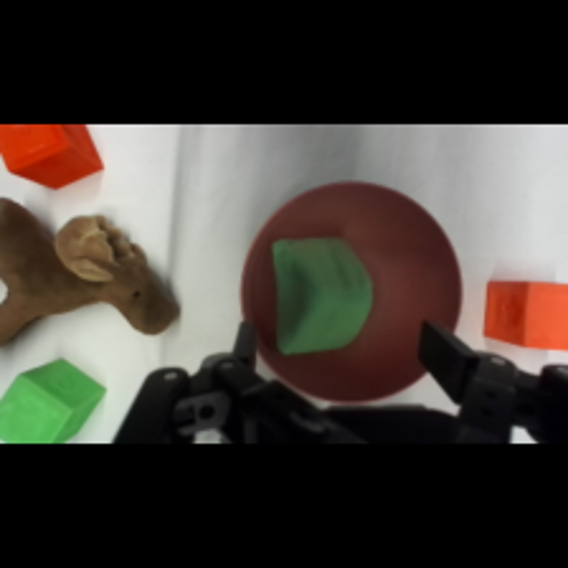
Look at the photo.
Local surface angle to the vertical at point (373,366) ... 35°
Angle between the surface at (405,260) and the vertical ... 34°
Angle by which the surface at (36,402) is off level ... 3°
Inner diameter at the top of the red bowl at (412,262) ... 16.9 centimetres
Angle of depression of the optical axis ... 89°
